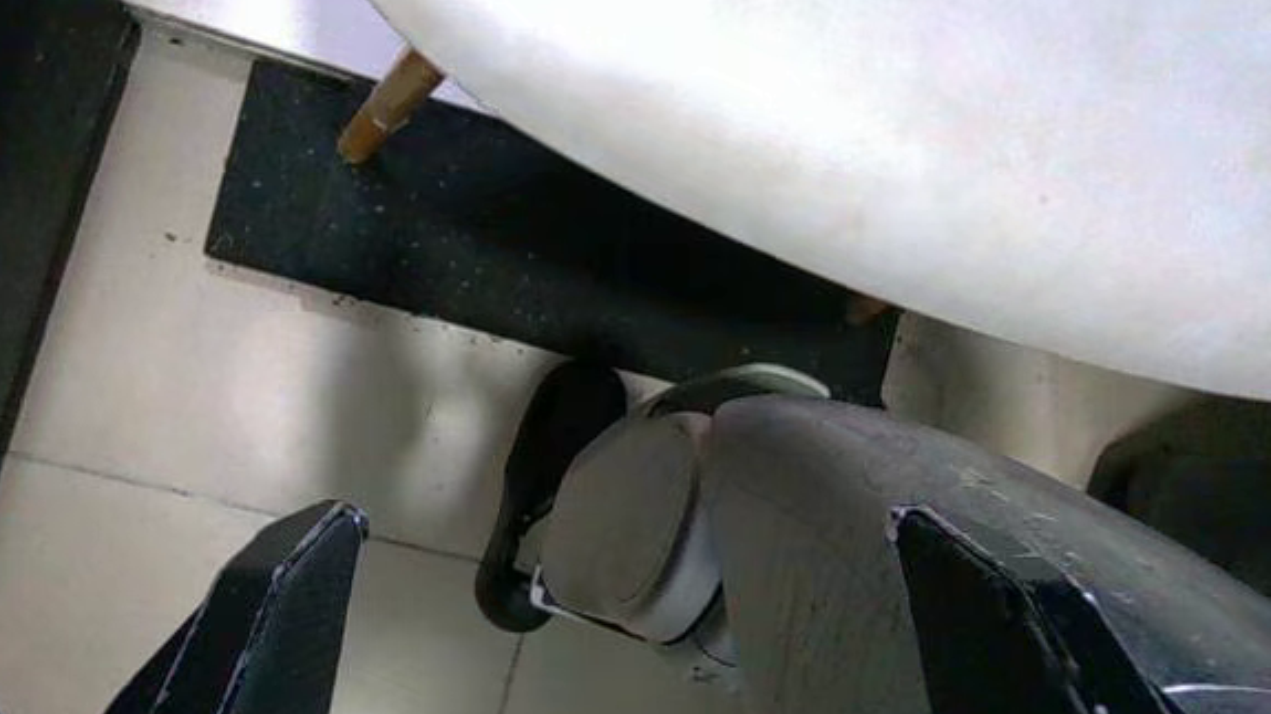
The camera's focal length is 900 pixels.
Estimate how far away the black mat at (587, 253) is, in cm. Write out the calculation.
True span ≈ 47.7 cm
Endpoints: (231, 153), (888, 338)
Span in pixels = sqrt((888 - 231)^2 + (338 - 153)^2) = 683 px
Depth = focal length * true span / span in pixels = 900 * 47.7 / 683 = 62.9 cm
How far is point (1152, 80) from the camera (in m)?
0.21
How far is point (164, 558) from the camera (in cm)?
61.8
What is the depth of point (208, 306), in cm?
61.0
